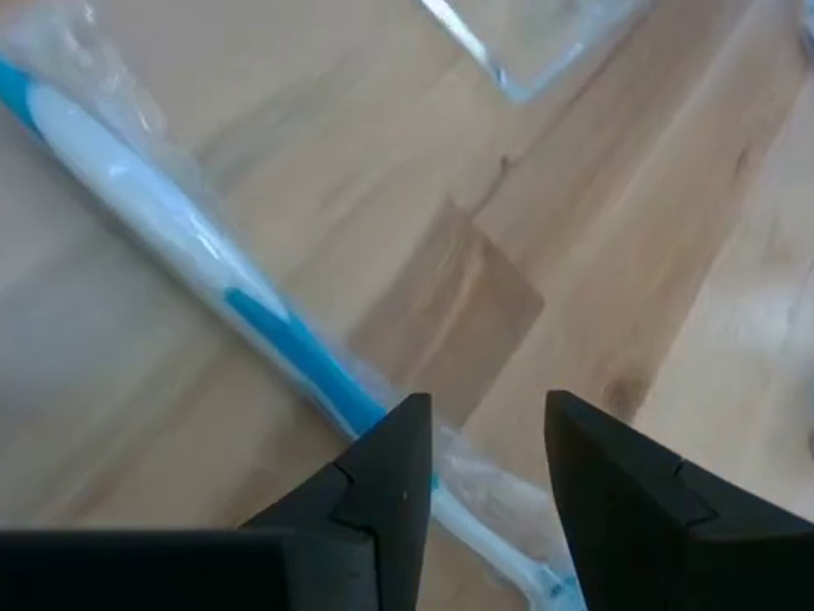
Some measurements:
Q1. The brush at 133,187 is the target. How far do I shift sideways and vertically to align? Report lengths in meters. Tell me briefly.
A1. 0.072 m to the left and 0.041 m up, roughly.

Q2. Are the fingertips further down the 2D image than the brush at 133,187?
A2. Yes.

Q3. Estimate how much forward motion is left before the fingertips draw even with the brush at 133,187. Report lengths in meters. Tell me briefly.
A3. The brush at 133,187: 0.013 m.

